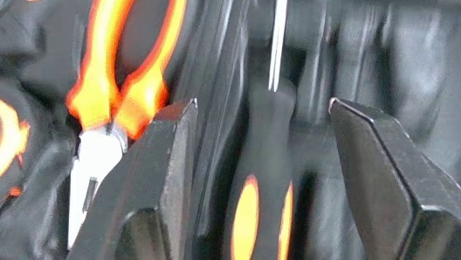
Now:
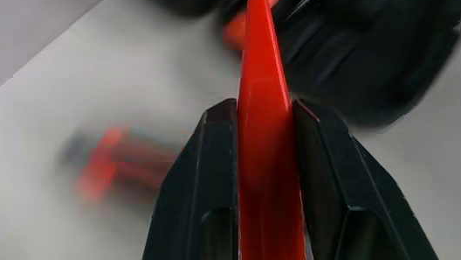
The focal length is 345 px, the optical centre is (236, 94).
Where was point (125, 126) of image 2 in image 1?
out of view
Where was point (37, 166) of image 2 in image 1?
out of view
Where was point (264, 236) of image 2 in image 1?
moved
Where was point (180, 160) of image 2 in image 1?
on the gripper
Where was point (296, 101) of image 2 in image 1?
on the gripper
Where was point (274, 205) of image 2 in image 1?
moved
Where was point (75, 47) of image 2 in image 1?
out of view
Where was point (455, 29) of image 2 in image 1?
out of view
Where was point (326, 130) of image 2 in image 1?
on the gripper
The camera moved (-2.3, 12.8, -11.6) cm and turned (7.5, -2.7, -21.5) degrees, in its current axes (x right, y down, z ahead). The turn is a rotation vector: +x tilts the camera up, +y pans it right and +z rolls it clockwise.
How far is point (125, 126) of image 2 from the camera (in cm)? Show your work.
Same point in image 1: out of view, so can't triangulate
Estimated depth ≈ 19.3 cm
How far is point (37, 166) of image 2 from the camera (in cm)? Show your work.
Same point in image 1: out of view, so can't triangulate
Estimated depth ≈ 18.1 cm
